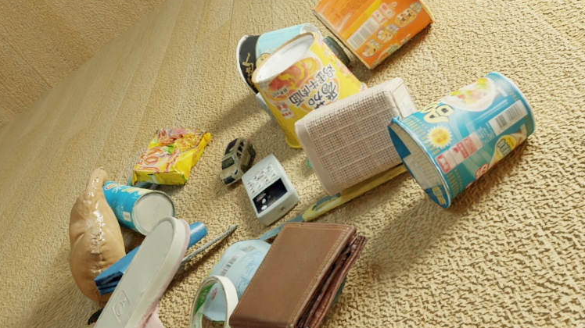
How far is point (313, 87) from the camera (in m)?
0.935
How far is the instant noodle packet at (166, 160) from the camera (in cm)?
120.6
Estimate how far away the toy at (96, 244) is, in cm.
105.2
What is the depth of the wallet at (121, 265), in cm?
92.4
